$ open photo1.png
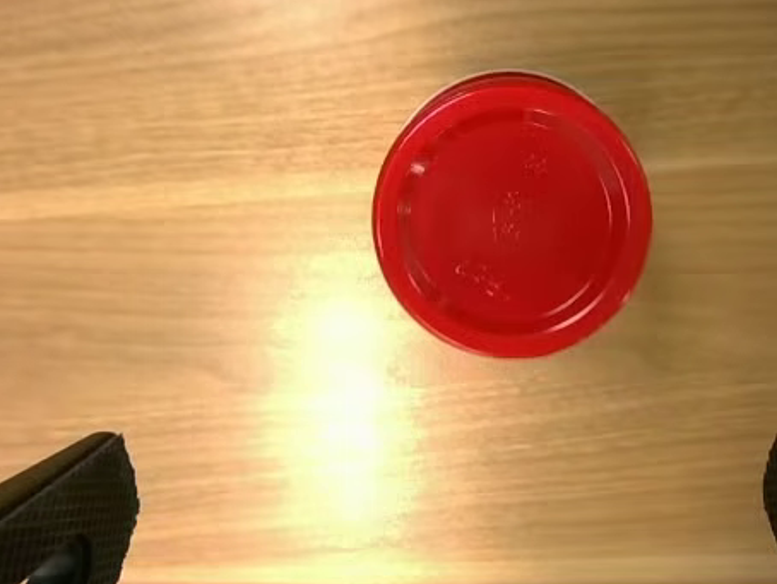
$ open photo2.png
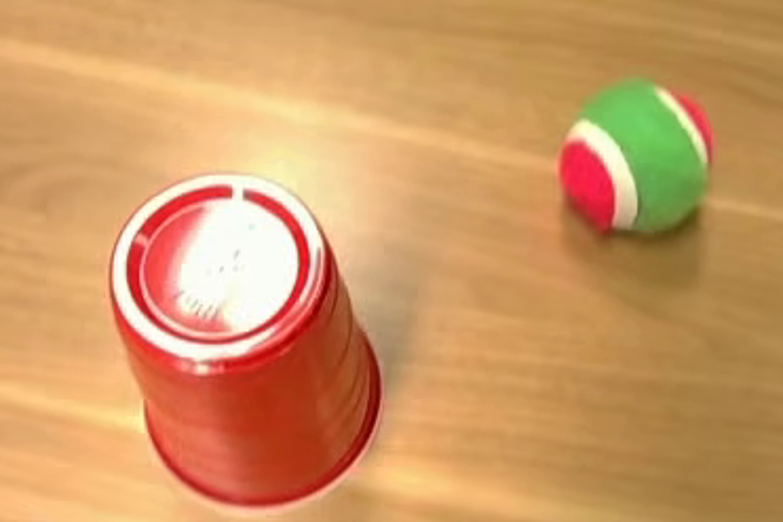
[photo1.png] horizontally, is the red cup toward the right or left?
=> Right
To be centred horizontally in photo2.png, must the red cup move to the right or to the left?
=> Right
